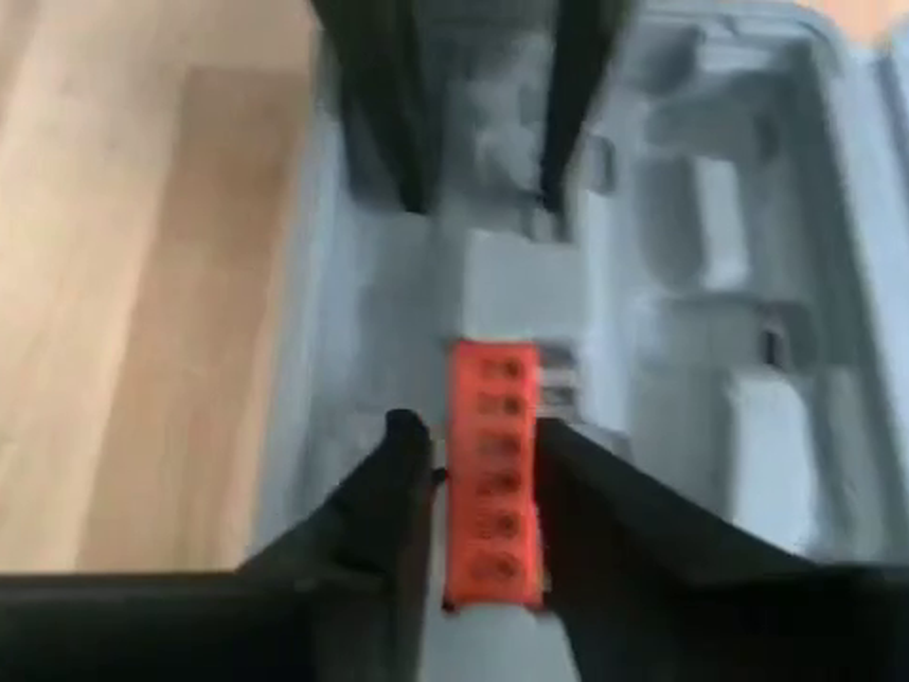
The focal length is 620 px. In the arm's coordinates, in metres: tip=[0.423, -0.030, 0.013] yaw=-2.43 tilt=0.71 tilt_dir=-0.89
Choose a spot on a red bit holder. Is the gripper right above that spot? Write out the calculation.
Red bit holder: at (495, 497)
Spot straight below the gripper: (490, 447)
Gap right in the image ≈ 0.000 m
Gap up in the image ≈ -0.009 m
Image right, in the arm's axes = (cos(yaw), sin(yaw)) = (cos(-2.43), sin(-2.43)) = (-0.757, -0.653)
Image up, in the arm's axes = (-sin(yaw), cos(yaw)) = (0.653, -0.757)
Move = gap right × image right + gap up × image up = 0.000 × (-0.757, -0.653) + (-0.009) × (0.653, -0.757) = (-0.006, 0.007) m
Goal = tip + move = (0.423, -0.030) + (-0.006, 0.007) = (0.417, -0.023) m
Length of the move = √((-0.006)² + 0.007²) = 0.009 m
Lined up (within 0.02 m)? 0.009 < 0.02, so yes
